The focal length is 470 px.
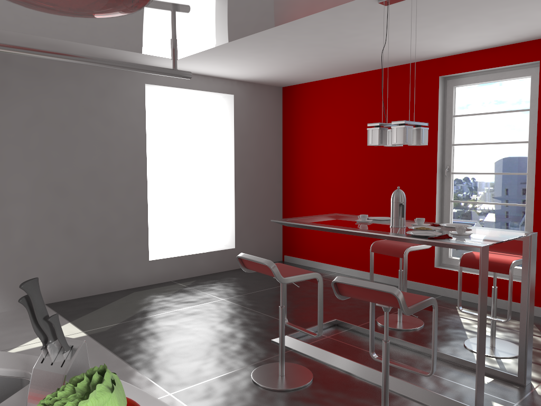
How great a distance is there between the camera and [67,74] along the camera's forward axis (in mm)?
4915

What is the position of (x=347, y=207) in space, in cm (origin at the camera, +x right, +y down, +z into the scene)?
(101, 6, 613)

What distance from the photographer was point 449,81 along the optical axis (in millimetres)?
5113

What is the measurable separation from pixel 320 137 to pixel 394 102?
4.04 feet

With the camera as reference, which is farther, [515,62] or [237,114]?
[237,114]

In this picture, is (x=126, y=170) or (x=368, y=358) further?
(x=126, y=170)

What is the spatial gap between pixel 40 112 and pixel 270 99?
3150 mm

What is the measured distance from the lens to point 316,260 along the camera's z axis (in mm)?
6603

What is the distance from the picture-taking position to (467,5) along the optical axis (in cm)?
343

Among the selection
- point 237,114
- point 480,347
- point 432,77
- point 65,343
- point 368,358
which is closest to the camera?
point 65,343

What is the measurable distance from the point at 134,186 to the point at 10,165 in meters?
1.32

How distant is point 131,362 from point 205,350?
555mm

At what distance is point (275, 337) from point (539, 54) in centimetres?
353

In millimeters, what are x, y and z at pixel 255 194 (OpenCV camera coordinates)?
(-208, -125, 6719)

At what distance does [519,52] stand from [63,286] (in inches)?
204

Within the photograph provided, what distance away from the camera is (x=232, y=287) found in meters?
5.57

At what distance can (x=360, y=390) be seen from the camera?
2989 mm

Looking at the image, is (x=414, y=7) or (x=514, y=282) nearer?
(x=414, y=7)

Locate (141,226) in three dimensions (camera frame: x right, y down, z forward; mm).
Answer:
(-1536, 280, 5570)

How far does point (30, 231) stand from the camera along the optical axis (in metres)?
4.77

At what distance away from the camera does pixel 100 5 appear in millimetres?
573

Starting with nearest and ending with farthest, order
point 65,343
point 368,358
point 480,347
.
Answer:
point 65,343 < point 480,347 < point 368,358

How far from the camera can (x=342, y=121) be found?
6.12 metres
